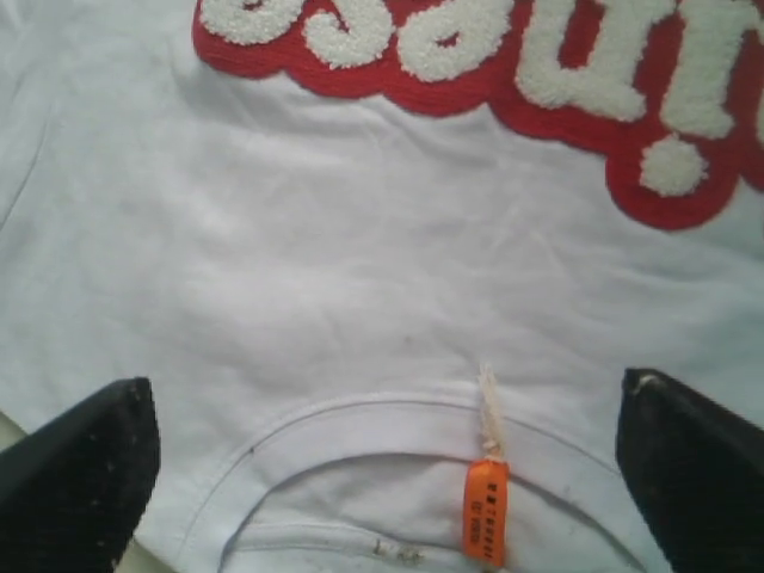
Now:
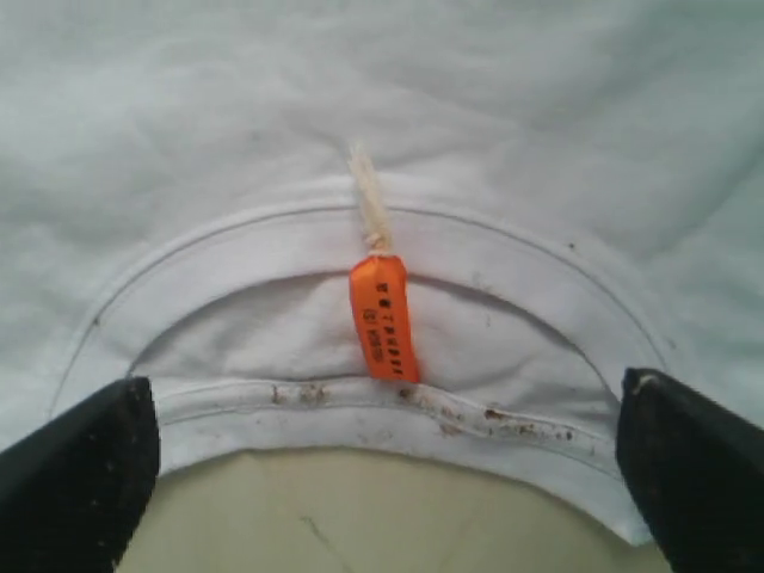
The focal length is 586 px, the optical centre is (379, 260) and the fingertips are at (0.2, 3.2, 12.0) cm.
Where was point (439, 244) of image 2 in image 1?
[539, 455]
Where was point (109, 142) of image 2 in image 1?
[298, 320]
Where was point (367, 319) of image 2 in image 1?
[473, 509]
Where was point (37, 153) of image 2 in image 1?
[244, 317]
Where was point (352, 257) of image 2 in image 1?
[467, 449]
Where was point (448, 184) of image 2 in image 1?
[553, 409]
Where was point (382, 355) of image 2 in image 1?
[478, 539]
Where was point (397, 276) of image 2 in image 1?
[504, 479]
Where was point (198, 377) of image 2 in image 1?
[317, 515]
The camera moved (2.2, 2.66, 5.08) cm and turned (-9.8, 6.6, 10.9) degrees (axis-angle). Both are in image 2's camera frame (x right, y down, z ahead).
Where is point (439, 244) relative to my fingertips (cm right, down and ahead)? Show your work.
Match in image 1: (539, 455)
Lens distortion: small
With the camera's turn undone = (539, 455) rotated by (9.8, -6.6, -10.9) degrees = (487, 321)
Shift in y = 321 - 244 = 77 px
Pixels from centre = 321 - 260 = 61 px
Depth = (focal length * move down - pixels from centre * move ahead) / shift = (586 * 2.66 - 61 * 5.08) / 77 = (1558.76 - 309.88) / 77 = 1248.88 / 77 = 16.2 cm
Right of the camera = (x - centre x) * depth / focal length = (439 - 379) * 16.2 / 586 = 1.7 cm
Down from the camera = (y - centre y) * depth / focal length = (244 - 260) * 16.2 / 586 = -0.4 cm
From the fingertips = (right, down, depth) - fingertips = (1.7, -0.4, 16.2) - (0.2, 3.2, 12.0) = (1.5, -3.6, 4.2) cm
Between the fingers? no
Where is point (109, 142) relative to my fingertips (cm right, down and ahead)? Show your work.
Match in image 1: (298, 320)
Lens distortion: small
With the camera's turn undone = (298, 320) rotated by (9.8, -6.6, -10.9) degrees = (232, 241)
Shift in x = 232 - 109 = 123 px
Pixels from centre = 232 - 379 = -147 px
Depth = (focal length * move right - pixels from centre * move ahead) / shift = (586 * 2.2 - (-147) * 5.08) / 123 = (1289.2 - (-746.76)) / 123 = 2035.96 / 123 = 16.6 cm
Right of the camera = (x - centre x) * depth / focal length = (109 - 379) * 16.6 / 586 = -7.6 cm
Down from the camera = (y - centre y) * depth / focal length = (142 - 260) * 16.6 / 586 = -3.3 cm
From the fingertips = (right, down, depth) - fingertips = (-7.6, -3.3, 16.6) - (0.2, 3.2, 12.0) = (-7.8, -6.5, 4.6) cm
Between the fingers? no
